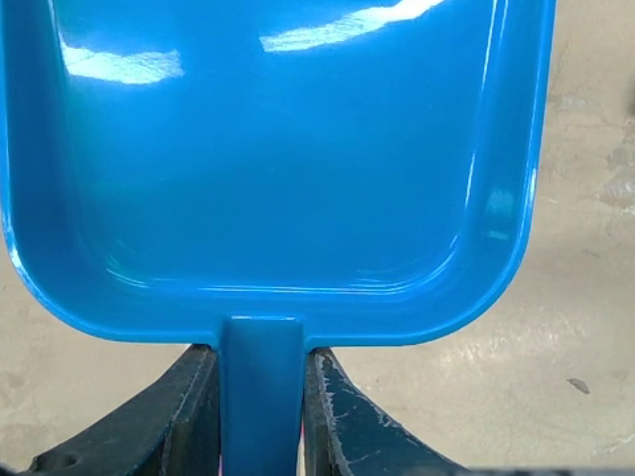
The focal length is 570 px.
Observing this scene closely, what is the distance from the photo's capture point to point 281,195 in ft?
0.447

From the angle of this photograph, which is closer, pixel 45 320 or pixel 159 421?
pixel 159 421

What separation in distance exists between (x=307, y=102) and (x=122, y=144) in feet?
0.146

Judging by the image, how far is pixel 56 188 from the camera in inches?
5.12

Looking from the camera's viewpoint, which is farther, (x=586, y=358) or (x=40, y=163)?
(x=586, y=358)

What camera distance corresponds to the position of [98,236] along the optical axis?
13.7 centimetres

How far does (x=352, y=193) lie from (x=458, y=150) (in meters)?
0.027

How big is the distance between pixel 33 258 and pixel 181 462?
6.9cm

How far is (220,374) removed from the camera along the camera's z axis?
116 millimetres

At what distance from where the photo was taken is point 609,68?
440 millimetres

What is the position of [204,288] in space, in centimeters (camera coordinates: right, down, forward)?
(-2.8, 1.3, 14.1)

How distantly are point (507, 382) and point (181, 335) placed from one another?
0.309 m

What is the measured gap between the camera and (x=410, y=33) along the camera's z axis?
0.426ft

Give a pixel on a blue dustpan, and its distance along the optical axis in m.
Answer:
(267, 127), 0.133 m

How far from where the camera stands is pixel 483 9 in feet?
0.426

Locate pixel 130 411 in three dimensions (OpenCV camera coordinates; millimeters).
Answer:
(-30, 28, 90)

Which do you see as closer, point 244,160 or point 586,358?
point 244,160

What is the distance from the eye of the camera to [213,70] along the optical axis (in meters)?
0.130
